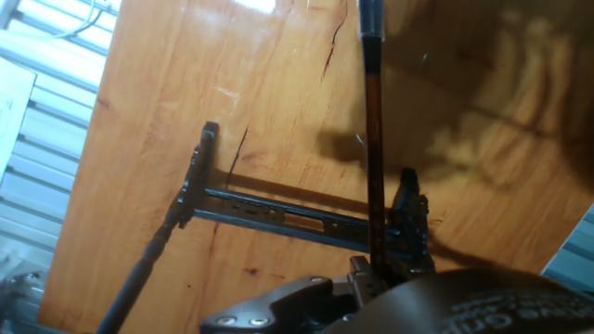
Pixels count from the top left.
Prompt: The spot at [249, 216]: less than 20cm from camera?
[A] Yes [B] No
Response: B

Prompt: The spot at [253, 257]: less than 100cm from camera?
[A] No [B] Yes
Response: B

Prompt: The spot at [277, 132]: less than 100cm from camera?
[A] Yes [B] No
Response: A

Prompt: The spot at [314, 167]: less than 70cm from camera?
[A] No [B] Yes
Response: B

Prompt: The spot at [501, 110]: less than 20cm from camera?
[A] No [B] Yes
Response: A

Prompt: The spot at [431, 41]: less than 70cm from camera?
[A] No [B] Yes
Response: B

